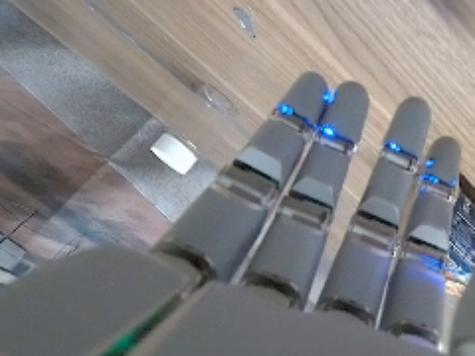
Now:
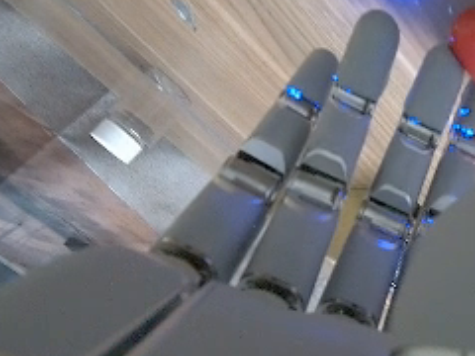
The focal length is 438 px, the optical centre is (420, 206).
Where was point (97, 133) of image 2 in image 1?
[157, 147]
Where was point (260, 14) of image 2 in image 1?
[323, 11]
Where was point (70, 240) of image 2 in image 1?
hidden
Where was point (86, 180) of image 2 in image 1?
[134, 201]
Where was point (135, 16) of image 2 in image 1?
[193, 33]
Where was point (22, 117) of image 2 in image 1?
[75, 146]
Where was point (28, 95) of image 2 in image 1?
[80, 125]
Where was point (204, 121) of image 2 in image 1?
[250, 131]
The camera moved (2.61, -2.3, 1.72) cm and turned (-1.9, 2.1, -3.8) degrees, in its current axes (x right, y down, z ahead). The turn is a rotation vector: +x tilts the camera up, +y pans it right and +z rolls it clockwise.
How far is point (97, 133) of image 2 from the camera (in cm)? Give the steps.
Same point in image 1: (157, 147)
Lens distortion: small, but non-square pixels can throw off triangulation
Depth: about 39.4 cm
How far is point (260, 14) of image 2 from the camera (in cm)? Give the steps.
Same point in image 1: (323, 11)
Lens distortion: small, but non-square pixels can throw off triangulation
Depth: about 22.9 cm
